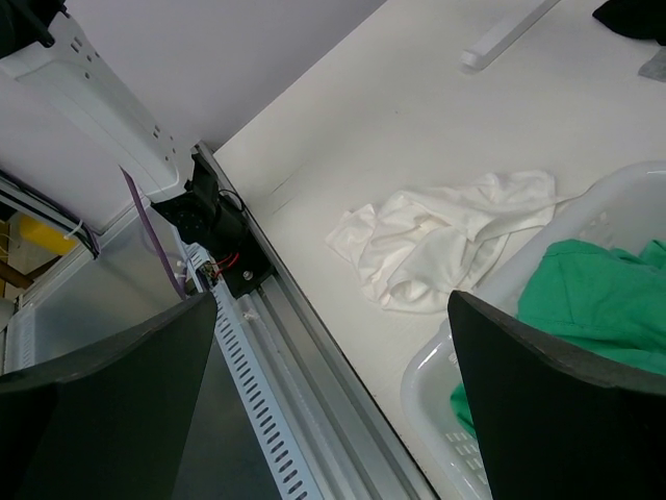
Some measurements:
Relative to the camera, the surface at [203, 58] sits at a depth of 724 mm.
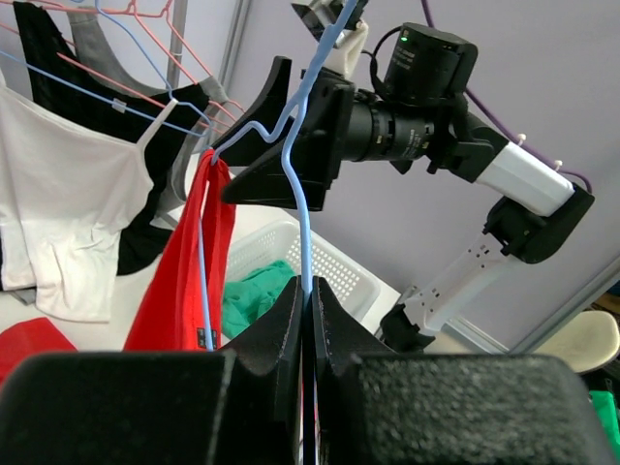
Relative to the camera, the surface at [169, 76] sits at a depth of 675 mm.
